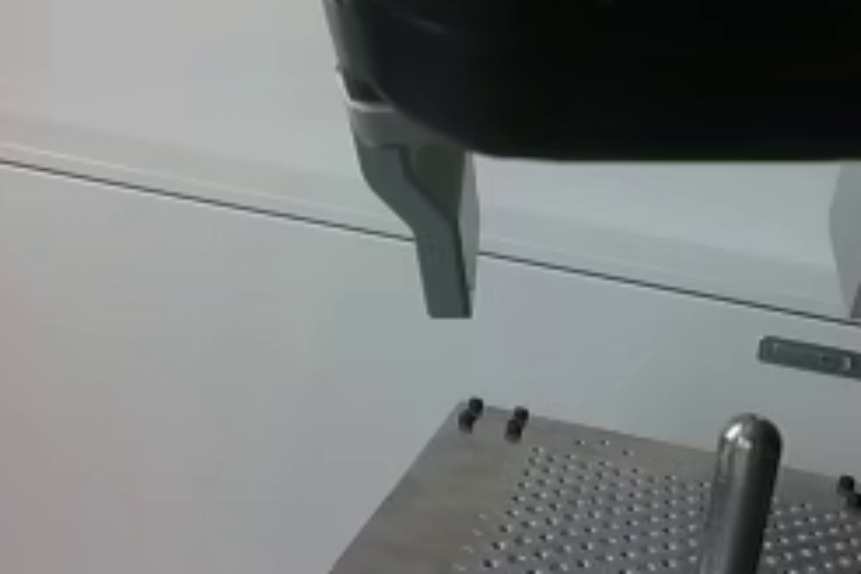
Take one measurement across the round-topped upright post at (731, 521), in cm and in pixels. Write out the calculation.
Actual size ≈ 1.1 cm
Edge pixels: (707, 517), (765, 528)
Apparent size = sqrt((765 - 707)^2 + (528 - 517)^2) = 59 px
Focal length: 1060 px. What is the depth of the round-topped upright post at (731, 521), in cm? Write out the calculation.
Distance from the camera = focal length * actual size / apparent size = 1060 * 1.1 / 59 = 19.8 cm
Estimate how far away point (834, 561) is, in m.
0.550
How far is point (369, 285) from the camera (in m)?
1.166
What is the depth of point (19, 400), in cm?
123.3
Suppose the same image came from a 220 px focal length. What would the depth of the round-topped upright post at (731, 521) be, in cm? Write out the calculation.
Distance from the camera = focal length * actual size / apparent size = 220 * 1.1 / 59 = 4.1 cm
